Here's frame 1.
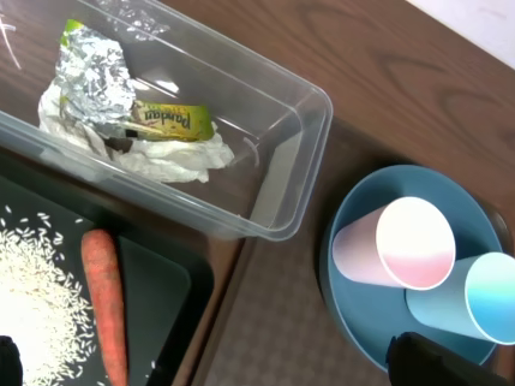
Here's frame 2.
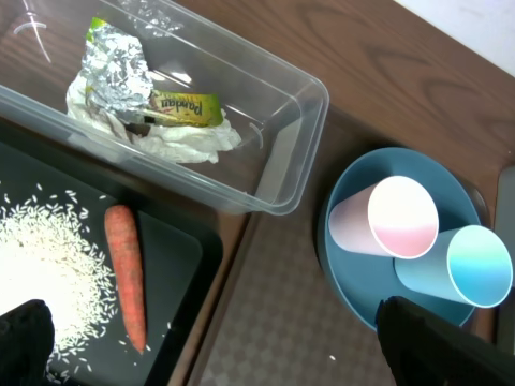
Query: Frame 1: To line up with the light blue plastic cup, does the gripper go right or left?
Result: right
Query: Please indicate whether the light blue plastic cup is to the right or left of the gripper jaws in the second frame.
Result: right
